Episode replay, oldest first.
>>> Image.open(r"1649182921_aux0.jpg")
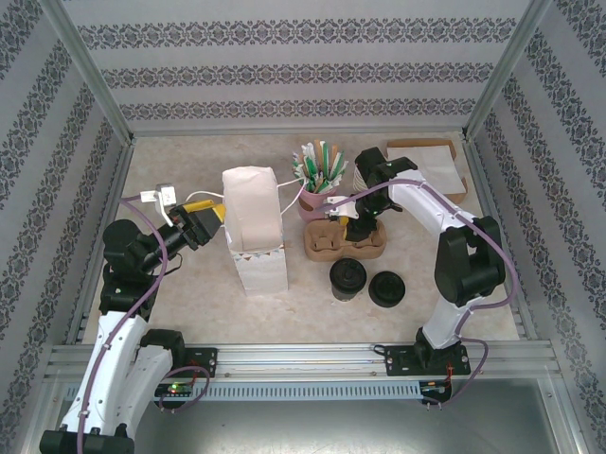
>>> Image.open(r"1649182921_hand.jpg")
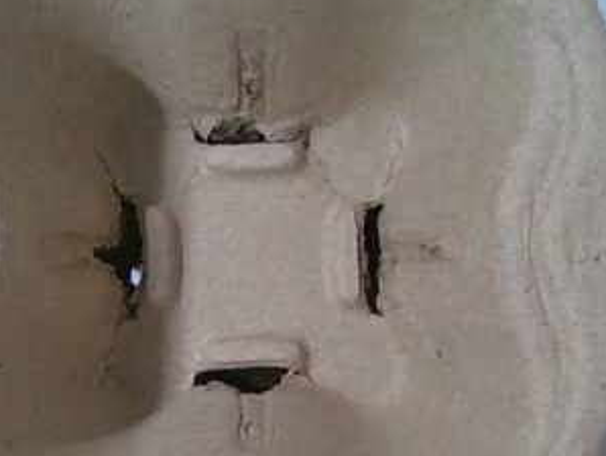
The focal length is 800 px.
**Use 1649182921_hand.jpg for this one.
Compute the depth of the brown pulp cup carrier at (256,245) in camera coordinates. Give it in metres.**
0.151m

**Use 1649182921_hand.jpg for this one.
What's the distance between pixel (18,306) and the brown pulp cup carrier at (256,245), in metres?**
0.049m

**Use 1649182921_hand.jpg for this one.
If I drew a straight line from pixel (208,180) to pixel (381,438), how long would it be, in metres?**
0.057m

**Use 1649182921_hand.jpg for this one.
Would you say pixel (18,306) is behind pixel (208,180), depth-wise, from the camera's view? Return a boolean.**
false

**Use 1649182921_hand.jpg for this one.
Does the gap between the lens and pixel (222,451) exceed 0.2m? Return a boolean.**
false

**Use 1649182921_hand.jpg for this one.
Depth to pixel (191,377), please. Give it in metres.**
0.148m

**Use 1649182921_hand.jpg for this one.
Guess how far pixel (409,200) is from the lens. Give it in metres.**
0.144m

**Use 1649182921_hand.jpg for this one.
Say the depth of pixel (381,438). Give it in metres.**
0.135m

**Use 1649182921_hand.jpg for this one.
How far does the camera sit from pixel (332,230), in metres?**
0.152m

